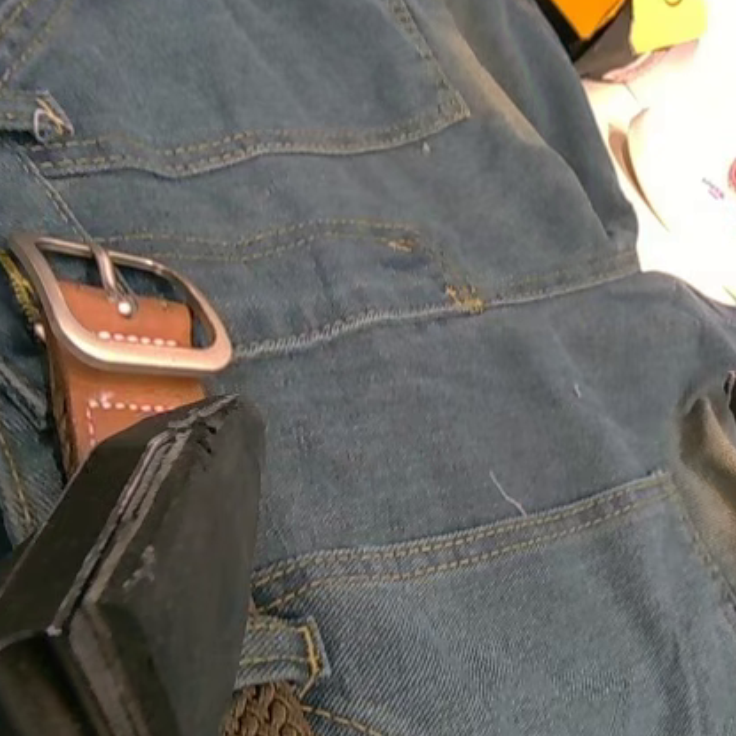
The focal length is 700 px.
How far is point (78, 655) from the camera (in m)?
0.06
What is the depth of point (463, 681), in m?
0.18
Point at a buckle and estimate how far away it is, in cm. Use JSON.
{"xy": [105, 353], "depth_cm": 14.5}
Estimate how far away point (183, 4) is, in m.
0.26
